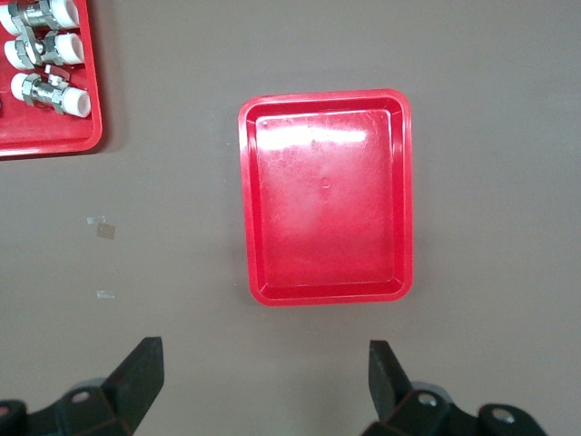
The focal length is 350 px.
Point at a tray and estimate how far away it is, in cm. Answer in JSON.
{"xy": [325, 156], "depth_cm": 56.6}
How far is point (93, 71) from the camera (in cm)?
53.1
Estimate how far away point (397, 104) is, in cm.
52.6
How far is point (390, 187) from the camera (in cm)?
57.0
